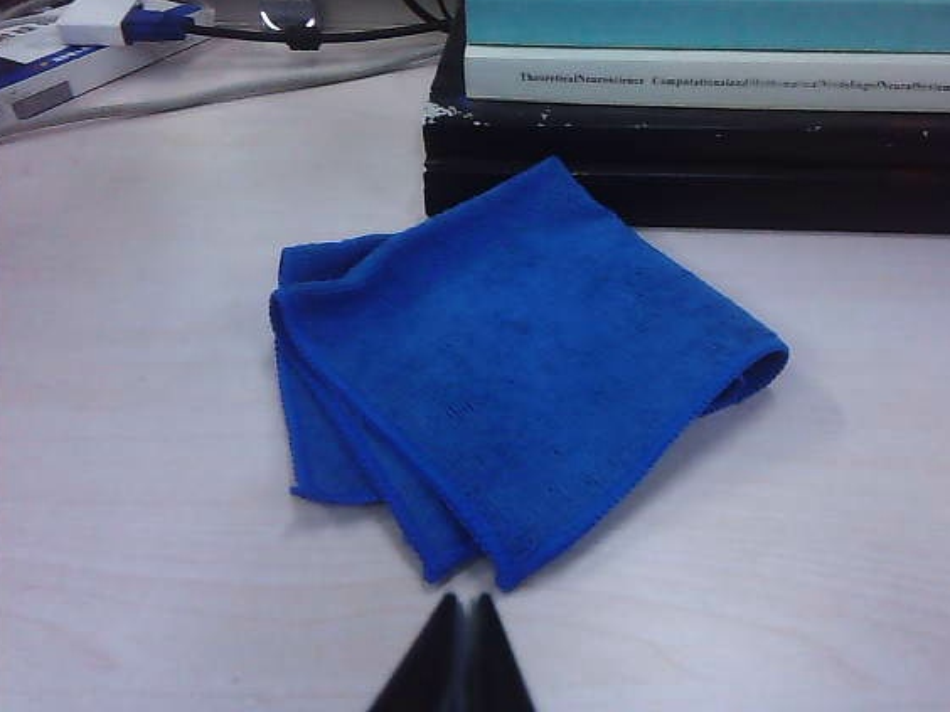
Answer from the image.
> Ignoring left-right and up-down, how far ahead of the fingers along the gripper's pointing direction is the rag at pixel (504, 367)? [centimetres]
The forward distance from the fingertips along the approach axis to the rag at pixel (504, 367) is 16.1 cm.
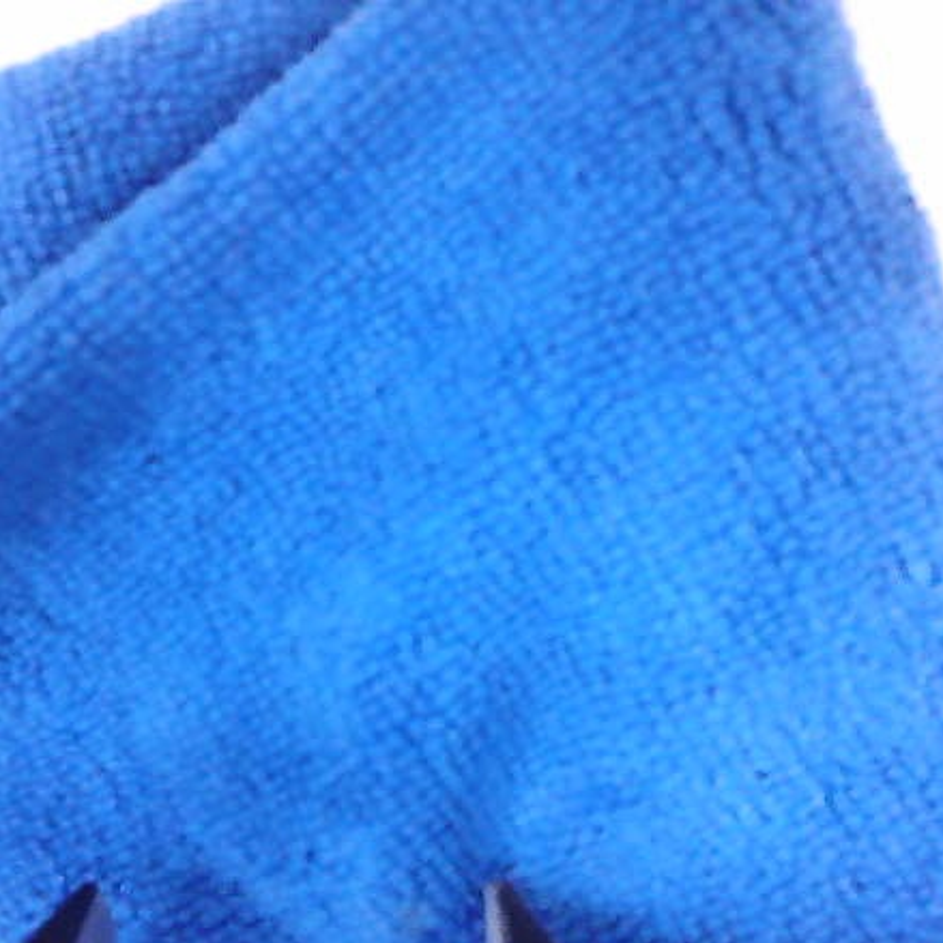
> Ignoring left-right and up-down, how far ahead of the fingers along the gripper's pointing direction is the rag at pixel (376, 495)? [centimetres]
The forward distance from the fingertips along the approach axis to the rag at pixel (376, 495) is 2.6 cm.
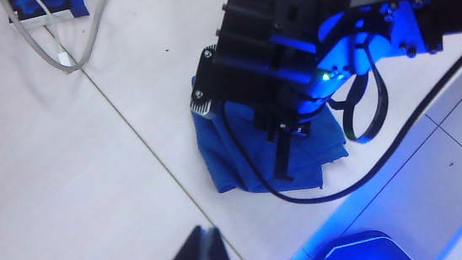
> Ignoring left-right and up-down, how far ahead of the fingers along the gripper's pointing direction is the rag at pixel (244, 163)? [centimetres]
The forward distance from the fingertips along the approach axis to the rag at pixel (244, 163) is 26.8 cm.
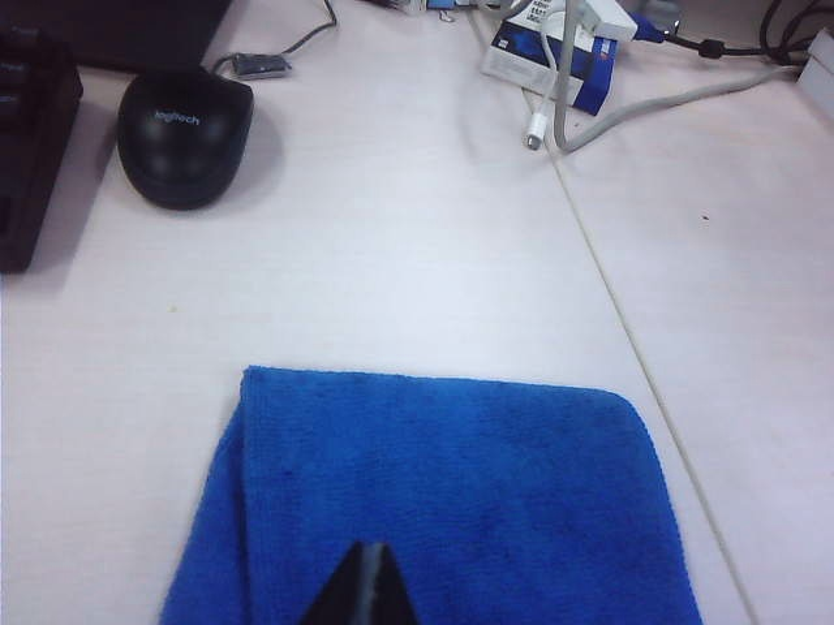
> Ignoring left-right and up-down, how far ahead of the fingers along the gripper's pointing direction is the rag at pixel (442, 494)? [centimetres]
The forward distance from the fingertips along the approach axis to the rag at pixel (442, 494) is 8.8 cm.
